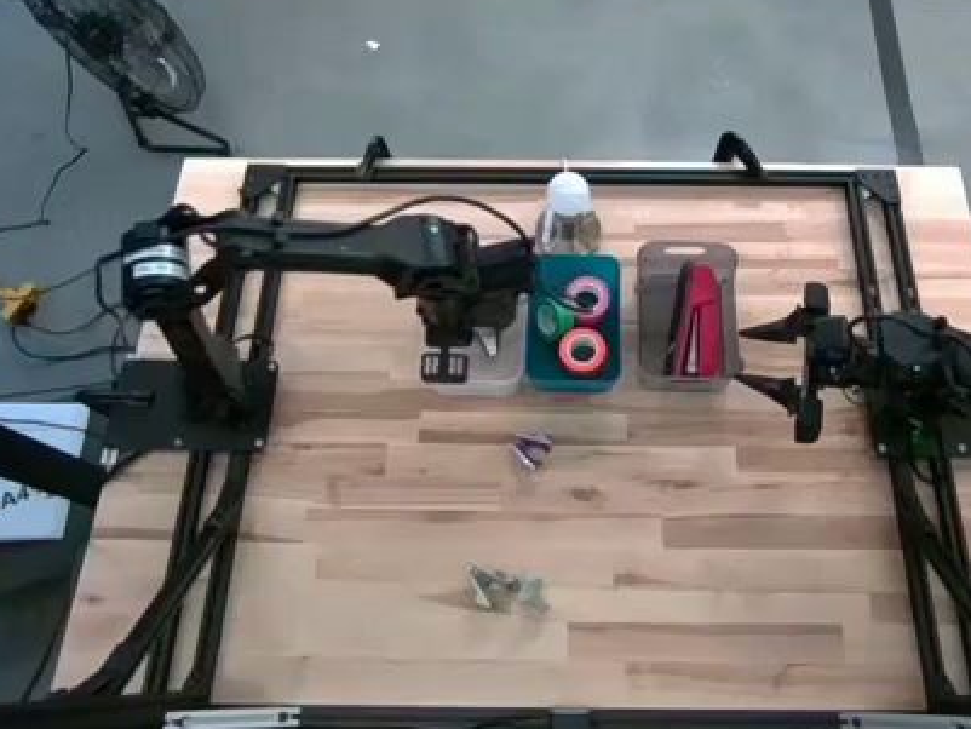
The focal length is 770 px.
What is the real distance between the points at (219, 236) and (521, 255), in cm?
30.2
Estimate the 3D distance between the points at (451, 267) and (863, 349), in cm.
47.5
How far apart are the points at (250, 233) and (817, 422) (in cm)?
61.7
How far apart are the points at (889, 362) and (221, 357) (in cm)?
75.6
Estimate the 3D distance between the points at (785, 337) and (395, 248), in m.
0.49
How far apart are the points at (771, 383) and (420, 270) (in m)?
0.43
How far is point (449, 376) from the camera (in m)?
0.92
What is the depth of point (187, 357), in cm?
83.7
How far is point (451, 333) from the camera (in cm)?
93.9
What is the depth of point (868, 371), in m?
0.87
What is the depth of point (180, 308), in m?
0.70
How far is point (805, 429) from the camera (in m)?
0.86
